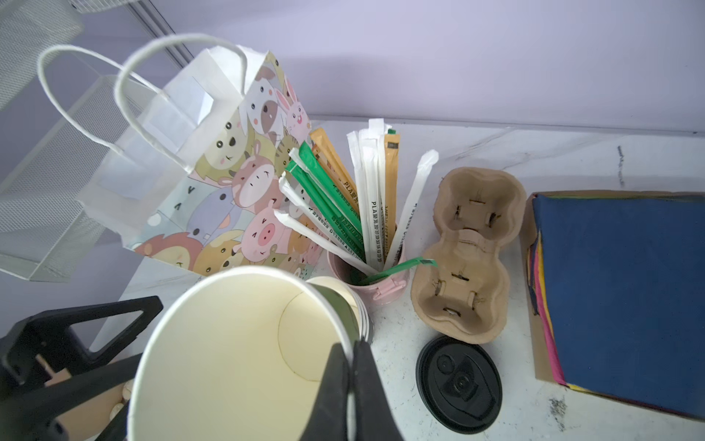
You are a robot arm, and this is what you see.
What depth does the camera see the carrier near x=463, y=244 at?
32.0 cm.
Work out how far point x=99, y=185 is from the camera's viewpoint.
24.2 cm from the camera.
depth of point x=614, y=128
Estimated at 40.6 cm.
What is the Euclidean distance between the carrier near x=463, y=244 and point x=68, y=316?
Approximately 39.8 cm.
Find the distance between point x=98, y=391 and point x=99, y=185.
Just about 18.9 cm.
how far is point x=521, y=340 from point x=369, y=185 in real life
Roughly 26.9 cm in a straight line.
